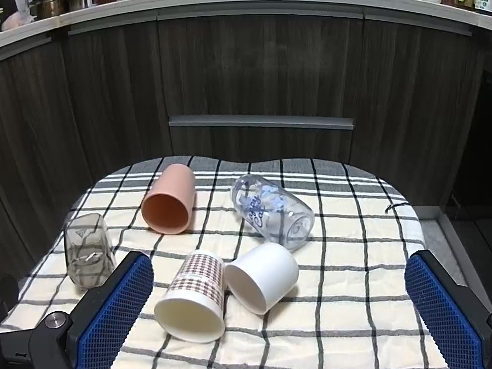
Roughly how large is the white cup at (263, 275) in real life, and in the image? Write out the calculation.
True size ~ 6.3 cm
Edges: (245, 253), (282, 297)
Apparent size = sqrt((282 - 245)**2 + (297 - 253)**2) = 57 px
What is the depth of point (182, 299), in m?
0.268
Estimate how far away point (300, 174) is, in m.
0.589
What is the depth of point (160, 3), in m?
0.756
